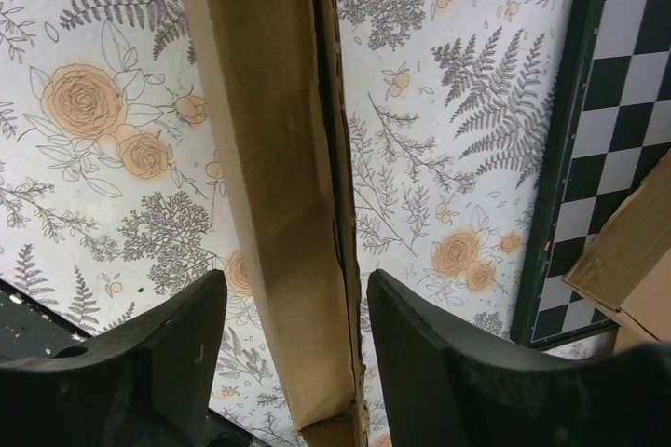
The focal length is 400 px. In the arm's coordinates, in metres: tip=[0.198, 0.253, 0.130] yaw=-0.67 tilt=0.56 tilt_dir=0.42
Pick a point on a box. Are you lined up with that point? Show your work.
Box: at (627, 274)
Where the gripper would land: (296, 277)
Gap right in the image: about 0.293 m
Gap up in the image: about -0.083 m
Image right, in the arm's axes = (cos(yaw), sin(yaw)) = (cos(-0.67), sin(-0.67)) = (0.784, -0.621)
Image up, in the arm's axes = (-sin(yaw), cos(yaw)) = (0.621, 0.784)
Move = gap right * image right + gap up * image up = 0.293 * (0.784, -0.621) + (-0.083) * (0.621, 0.784) = (0.178, -0.247) m
Goal = tip + move = (0.198, 0.253) + (0.178, -0.247) = (0.376, 0.006) m
Length of the move = sqrt(0.178^2 + (-0.247)^2) = 0.304 m
Lined up (within 0.02 m)? 0.304 >= 0.02, so no
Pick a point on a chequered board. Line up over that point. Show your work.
Chequered board: at (633, 115)
Where the gripper would land: (296, 277)
Gap right in the image: about 0.301 m
Gap up in the image: about 0.036 m
Image right, in the arm's axes = (cos(yaw), sin(yaw)) = (cos(-0.67), sin(-0.67)) = (0.784, -0.621)
Image up, in the arm's axes = (-sin(yaw), cos(yaw)) = (0.621, 0.784)
Move = gap right * image right + gap up * image up = 0.301 * (0.784, -0.621) + 0.036 * (0.621, 0.784) = (0.258, -0.159) m
Goal = tip + move = (0.198, 0.253) + (0.258, -0.159) = (0.456, 0.094) m
Length of the move = sqrt(0.258^2 + (-0.159)^2) = 0.303 m
Lined up to begin with (within 0.02 m)? 0.303 >= 0.02, so no
